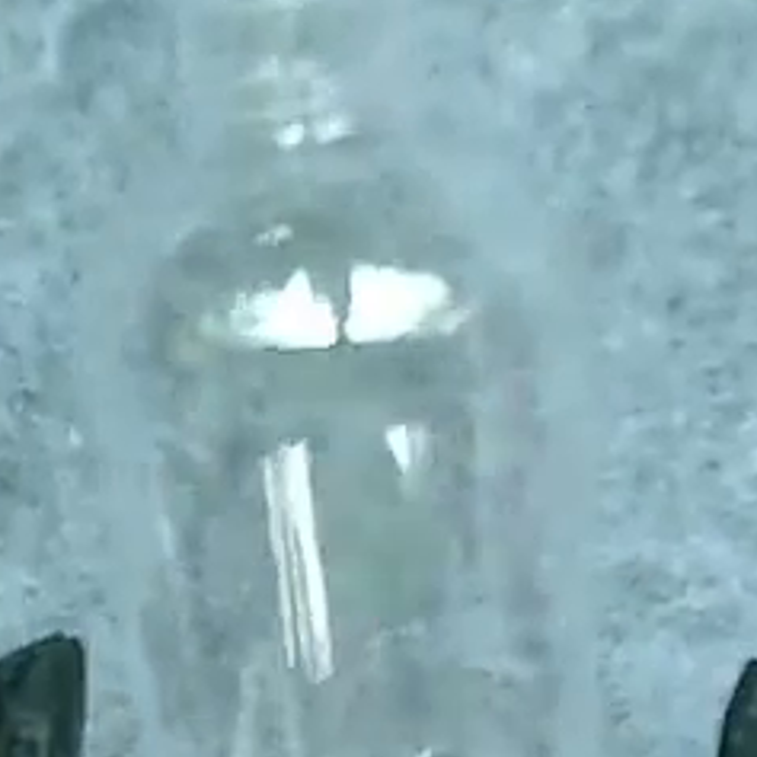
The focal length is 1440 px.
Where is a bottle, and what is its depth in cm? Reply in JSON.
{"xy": [336, 410], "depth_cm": 14.0}
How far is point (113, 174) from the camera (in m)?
0.13
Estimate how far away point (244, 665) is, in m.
0.15
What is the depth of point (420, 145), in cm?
13.0
